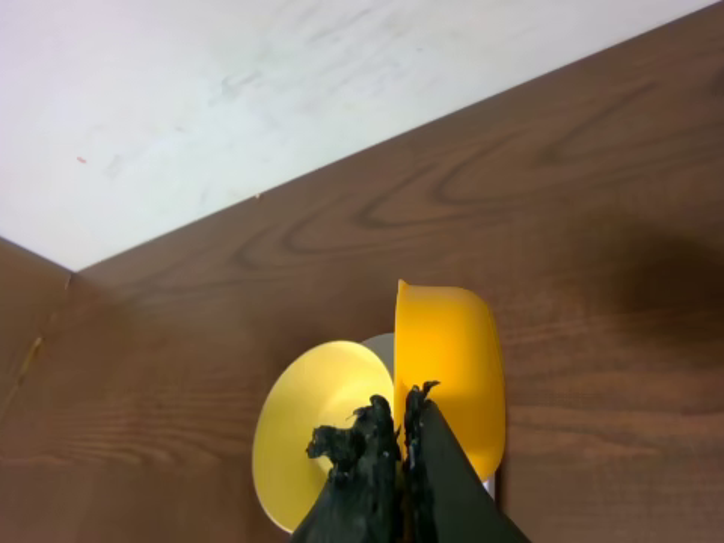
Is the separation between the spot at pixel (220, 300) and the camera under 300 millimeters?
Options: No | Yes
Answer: No
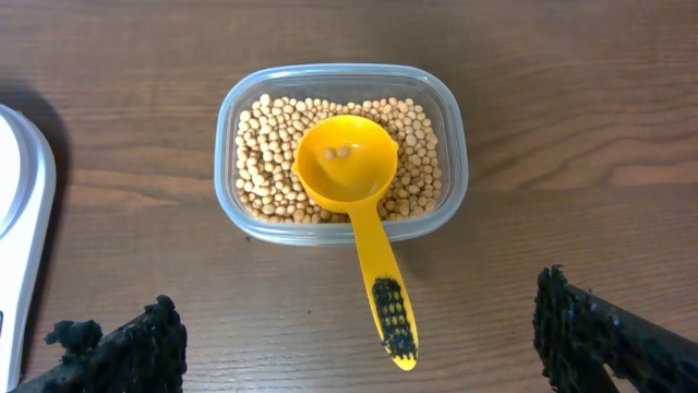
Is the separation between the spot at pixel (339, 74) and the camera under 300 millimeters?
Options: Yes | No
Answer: Yes
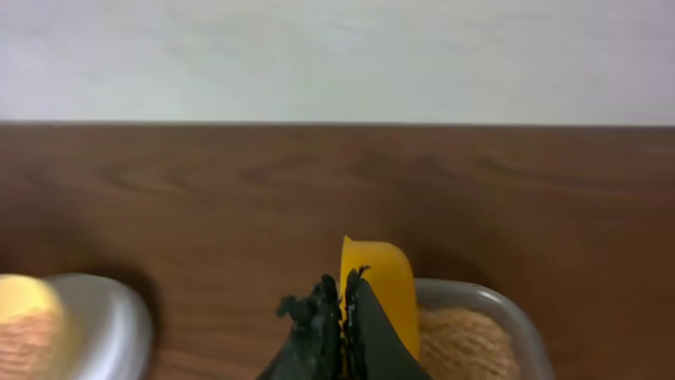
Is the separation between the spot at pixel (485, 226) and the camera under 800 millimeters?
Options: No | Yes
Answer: Yes
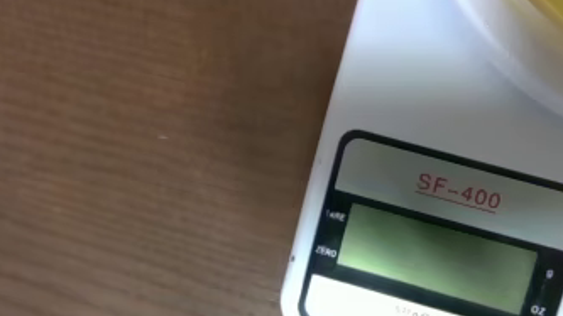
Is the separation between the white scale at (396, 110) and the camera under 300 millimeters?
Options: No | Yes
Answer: Yes
